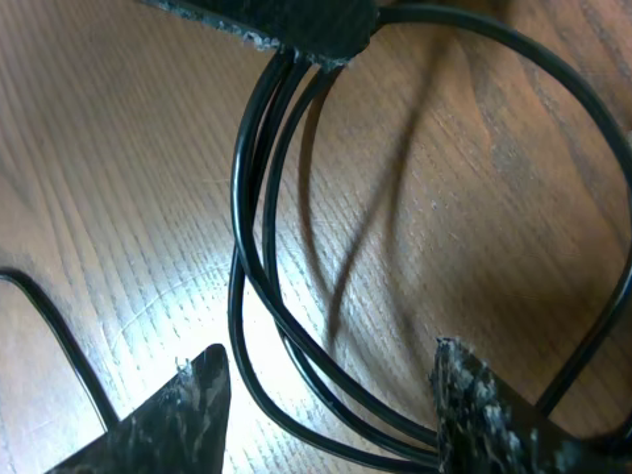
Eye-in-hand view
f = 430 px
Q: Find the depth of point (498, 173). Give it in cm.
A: Close to 14.5 centimetres.
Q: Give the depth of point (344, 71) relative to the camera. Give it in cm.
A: Approximately 16.2 centimetres.
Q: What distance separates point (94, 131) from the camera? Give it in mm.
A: Roughly 199 millimetres.
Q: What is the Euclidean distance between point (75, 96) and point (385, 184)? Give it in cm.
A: Looks like 15.4 centimetres.
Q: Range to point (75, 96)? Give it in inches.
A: 8.0 inches.
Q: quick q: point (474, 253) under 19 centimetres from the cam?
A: yes
